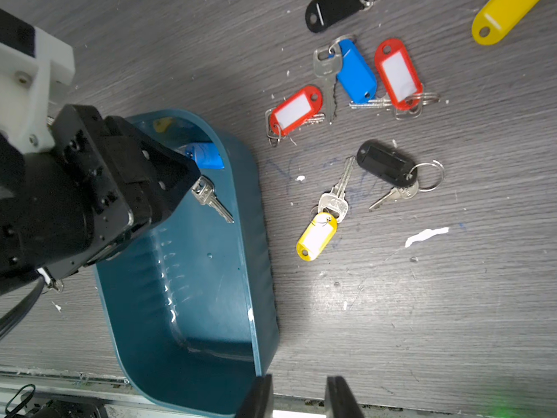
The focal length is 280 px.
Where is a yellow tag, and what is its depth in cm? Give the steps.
Pixel: (320, 231)
Edges: (302, 258), (331, 214)
Span in pixels = sqrt((331 - 302)^2 + (258 - 214)^2) = 53 px
True span ≈ 4.9 cm
Depth = focal length * true span / span in pixels = 280 * 4.9 / 53 = 25.9 cm
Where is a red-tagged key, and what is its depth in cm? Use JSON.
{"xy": [393, 63], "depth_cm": 20.6}
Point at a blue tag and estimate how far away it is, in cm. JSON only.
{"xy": [357, 77], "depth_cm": 21.4}
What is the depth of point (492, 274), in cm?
21.5
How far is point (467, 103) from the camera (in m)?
0.199
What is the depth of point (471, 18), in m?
0.189
